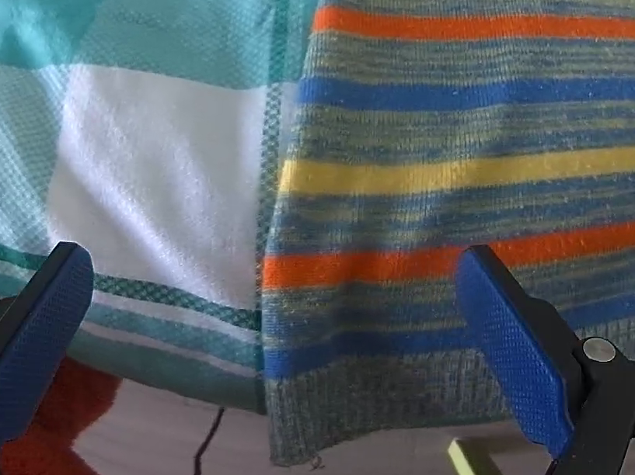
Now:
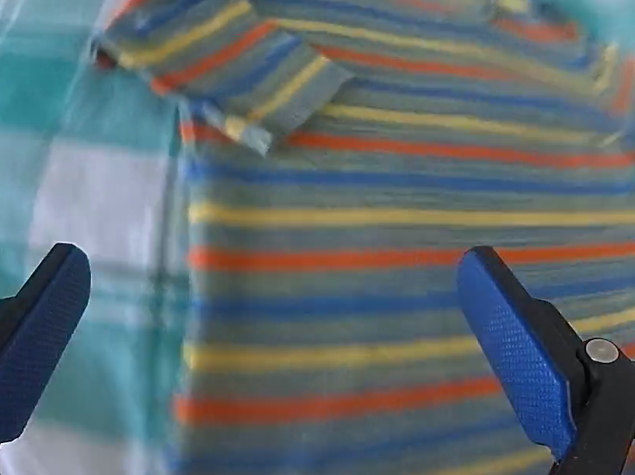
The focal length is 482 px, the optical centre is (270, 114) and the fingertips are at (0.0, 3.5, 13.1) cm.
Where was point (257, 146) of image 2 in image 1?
out of view
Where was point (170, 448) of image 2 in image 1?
[305, 80]
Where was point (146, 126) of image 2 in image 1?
out of view
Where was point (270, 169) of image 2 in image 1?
out of view
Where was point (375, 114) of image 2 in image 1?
out of view
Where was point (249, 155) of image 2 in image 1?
out of view
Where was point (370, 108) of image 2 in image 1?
out of view
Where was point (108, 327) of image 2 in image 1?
out of view
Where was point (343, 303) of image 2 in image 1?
out of view
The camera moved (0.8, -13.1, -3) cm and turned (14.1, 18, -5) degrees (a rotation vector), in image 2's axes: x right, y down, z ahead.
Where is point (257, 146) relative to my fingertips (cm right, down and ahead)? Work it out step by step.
In image 1: out of view, so can't triangulate
Depth by eye ≈ 29.6 cm
Right of the camera = (x − centre x) × depth ÷ focal length = (257 − 270) × 29.6 ÷ 482 = -0.8 cm
Down from the camera = (y − centre y) × depth ÷ focal length = (146 − 114) × 29.6 ÷ 482 = 2.0 cm
From the fingertips = (right, down, depth) − fingertips = (-0.8, 2.0, 29.6) − (0.0, 3.5, 13.1) = (-0.8, -1.5, 16.5) cm
If I closed now, would that point be between the fingertips? no
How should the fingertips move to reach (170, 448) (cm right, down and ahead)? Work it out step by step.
In image 1: (305, 80)
Lens distortion: too large to triangulate
Depth by eye ≈ 18.2 cm
Right of the camera ≈ -4.7 cm
Down from the camera ≈ 15.7 cm
From the fingertips = (right, down, depth) − fingertips = (-4.7, 15.7, 18.2) − (0.0, 3.5, 13.1) = (-4.7, 12.2, 5.1) cm
If I closed now, would that point be between the fingertips? no
